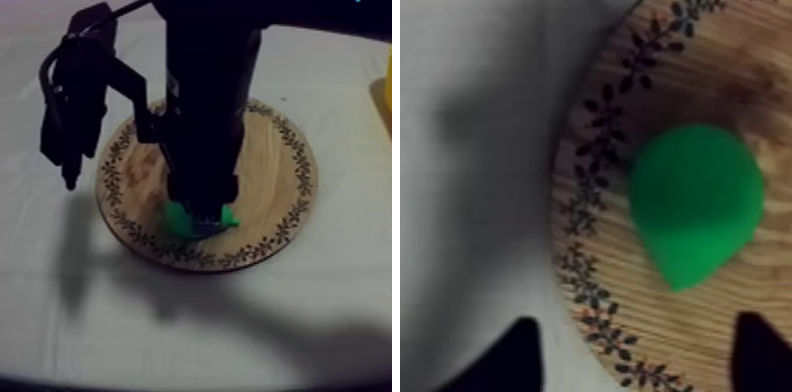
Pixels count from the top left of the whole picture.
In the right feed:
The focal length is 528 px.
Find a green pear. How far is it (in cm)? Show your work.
Pixel: (696, 204)
Edges: (663, 132), (727, 260)
Size in the image = √((727 - 663)² + (260 - 132)²) = 143 px
Real size ≈ 6.5 cm
Depth = focal length × real size / size in the image = 528 × 6.5 / 143 = 24.0 cm
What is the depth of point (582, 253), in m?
0.266
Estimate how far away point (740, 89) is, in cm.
26.0
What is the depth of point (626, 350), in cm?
28.6
